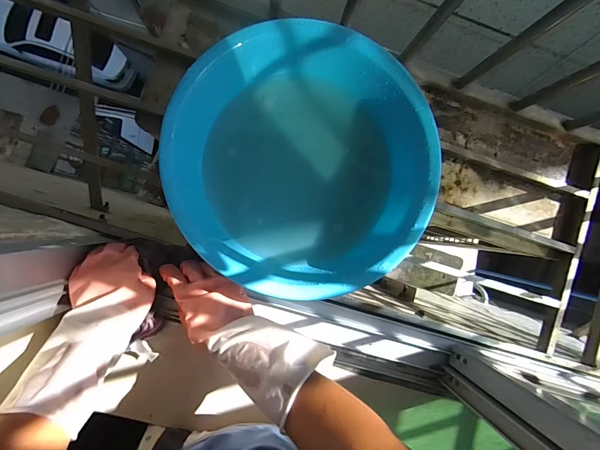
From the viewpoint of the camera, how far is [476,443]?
509mm

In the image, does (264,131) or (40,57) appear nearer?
(264,131)

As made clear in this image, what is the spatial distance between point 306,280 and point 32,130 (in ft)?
6.463

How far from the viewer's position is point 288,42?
1.344 feet

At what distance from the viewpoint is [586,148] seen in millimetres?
569

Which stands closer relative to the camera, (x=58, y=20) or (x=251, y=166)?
(x=251, y=166)

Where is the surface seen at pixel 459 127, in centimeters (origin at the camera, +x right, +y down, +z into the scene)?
(27.0, -16.5, 55.5)

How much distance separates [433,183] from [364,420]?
0.275m

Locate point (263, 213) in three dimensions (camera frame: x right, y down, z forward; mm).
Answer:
(-53, -17, 476)

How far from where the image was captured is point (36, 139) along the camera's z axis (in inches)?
66.86

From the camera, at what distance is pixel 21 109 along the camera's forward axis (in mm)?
1878

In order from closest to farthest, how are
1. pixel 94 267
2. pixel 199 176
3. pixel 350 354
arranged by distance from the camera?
pixel 94 267 → pixel 199 176 → pixel 350 354

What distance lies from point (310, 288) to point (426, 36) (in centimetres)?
36.2

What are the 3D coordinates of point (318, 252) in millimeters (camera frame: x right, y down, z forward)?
(26, 39, 469)

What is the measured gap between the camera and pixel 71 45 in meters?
0.559

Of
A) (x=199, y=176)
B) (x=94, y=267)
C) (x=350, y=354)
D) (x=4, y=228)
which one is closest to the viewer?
(x=4, y=228)

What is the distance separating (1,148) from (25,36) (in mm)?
1524

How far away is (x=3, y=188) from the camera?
0.722 meters

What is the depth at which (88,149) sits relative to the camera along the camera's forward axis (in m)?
0.677

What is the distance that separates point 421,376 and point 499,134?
424 millimetres

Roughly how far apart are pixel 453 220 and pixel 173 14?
1.800 ft

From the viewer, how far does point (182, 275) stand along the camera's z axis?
0.426 meters
